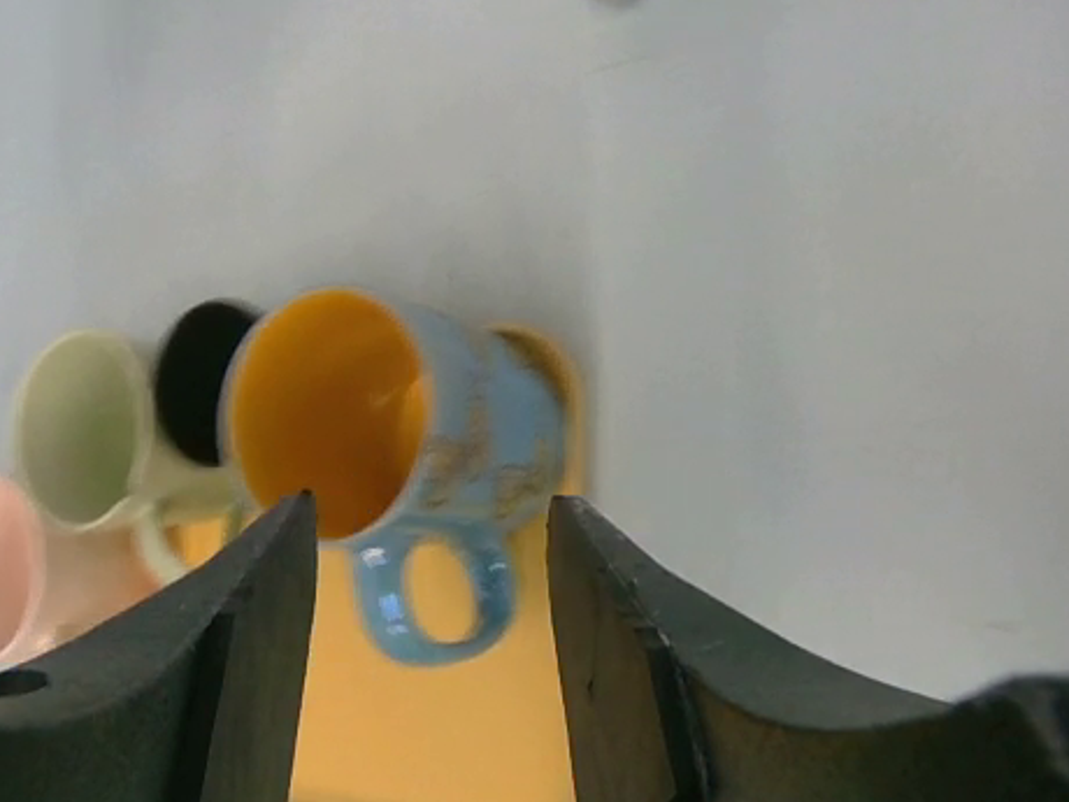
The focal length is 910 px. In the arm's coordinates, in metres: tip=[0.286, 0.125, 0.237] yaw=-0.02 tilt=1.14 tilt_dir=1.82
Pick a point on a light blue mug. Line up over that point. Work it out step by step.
Light blue mug: at (363, 401)
Spot straight below the gripper: (740, 545)
Error right in the image: about -0.132 m
Error up in the image: about 0.059 m
Image right, in the arm's axes = (cos(yaw), sin(yaw)) = (cos(-0.02), sin(-0.02)) = (1.000, -0.020)
Image up, in the arm's axes = (-sin(yaw), cos(yaw)) = (0.020, 1.000)
Move = error right * image right + error up * image up = -0.132 * (1.000, -0.020) + 0.059 * (0.020, 1.000) = (-0.131, 0.062) m
New position = tip + move = (0.286, 0.125) + (-0.131, 0.062) = (0.155, 0.187) m
Length of the move = sqrt((-0.131)^2 + 0.062^2) = 0.145 m
Lined up before moving (within 0.02 m)? 0.145 >= 0.02, so no
